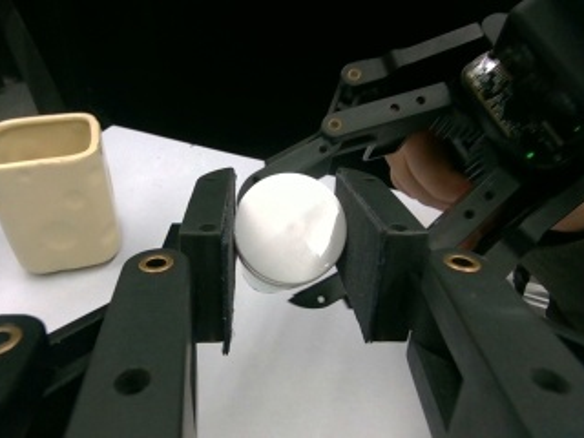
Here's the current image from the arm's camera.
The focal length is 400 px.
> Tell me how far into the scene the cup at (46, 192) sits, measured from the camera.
Depth: 26.4 cm.
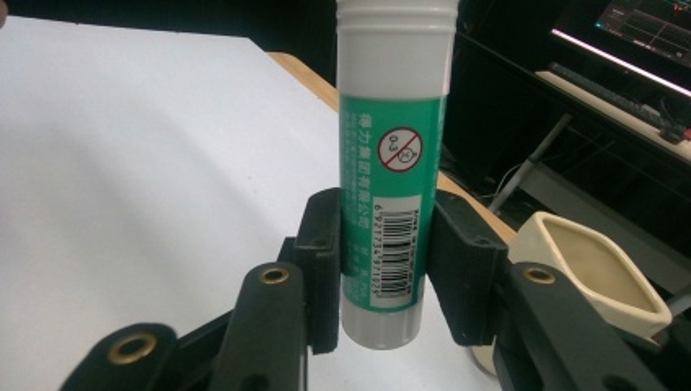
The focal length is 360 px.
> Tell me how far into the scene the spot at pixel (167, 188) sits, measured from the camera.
Depth: 29.0 cm.
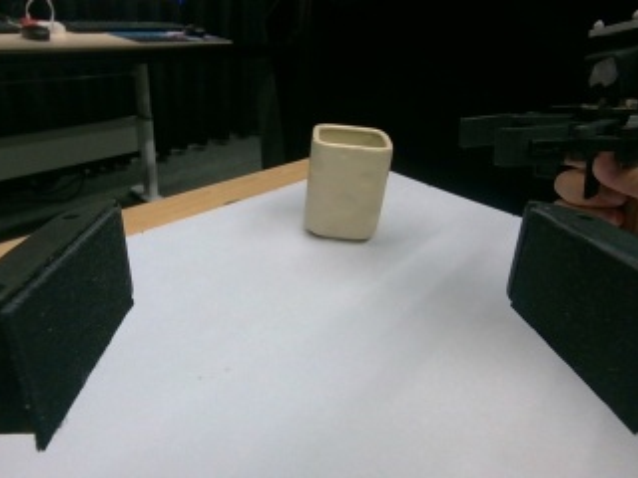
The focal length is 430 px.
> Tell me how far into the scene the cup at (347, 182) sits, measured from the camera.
Depth: 44.3 cm.
